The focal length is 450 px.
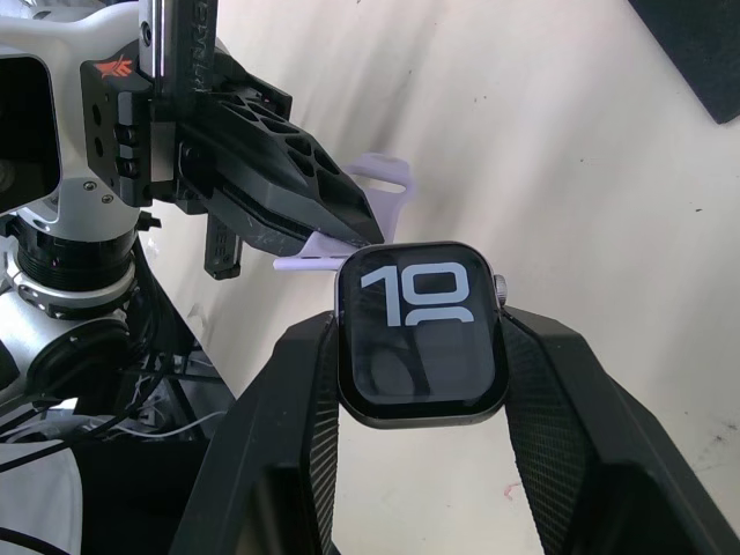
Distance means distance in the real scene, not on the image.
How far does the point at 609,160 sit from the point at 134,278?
279 millimetres

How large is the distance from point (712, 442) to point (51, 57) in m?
0.220

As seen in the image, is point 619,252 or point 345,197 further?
point 619,252

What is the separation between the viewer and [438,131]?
0.225m

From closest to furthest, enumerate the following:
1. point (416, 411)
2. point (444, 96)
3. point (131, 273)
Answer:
point (416, 411), point (444, 96), point (131, 273)

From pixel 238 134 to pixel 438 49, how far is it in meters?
0.156

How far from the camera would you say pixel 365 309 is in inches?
3.68

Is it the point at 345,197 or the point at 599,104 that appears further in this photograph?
the point at 599,104

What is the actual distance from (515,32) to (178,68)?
5.95 inches

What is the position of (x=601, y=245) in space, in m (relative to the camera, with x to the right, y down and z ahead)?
(0.081, -0.009, 0.157)

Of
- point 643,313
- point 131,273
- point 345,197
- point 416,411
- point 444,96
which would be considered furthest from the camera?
point 131,273

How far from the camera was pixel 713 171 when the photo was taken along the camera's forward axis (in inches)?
5.40

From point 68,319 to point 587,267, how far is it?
0.292 metres

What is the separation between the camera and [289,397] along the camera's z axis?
6.8 centimetres

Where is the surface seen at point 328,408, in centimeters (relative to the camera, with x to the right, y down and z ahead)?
(-0.7, 2.3, 7.7)

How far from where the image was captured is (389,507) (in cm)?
20.2

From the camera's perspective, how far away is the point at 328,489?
0.072 metres

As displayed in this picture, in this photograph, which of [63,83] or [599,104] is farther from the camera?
[599,104]

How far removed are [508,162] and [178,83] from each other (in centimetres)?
13.0

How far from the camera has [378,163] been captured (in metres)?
0.156

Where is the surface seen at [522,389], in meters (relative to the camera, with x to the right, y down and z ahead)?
(0.028, 0.021, 0.084)

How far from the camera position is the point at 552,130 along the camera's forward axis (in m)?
0.179

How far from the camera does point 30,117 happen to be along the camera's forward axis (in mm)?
129
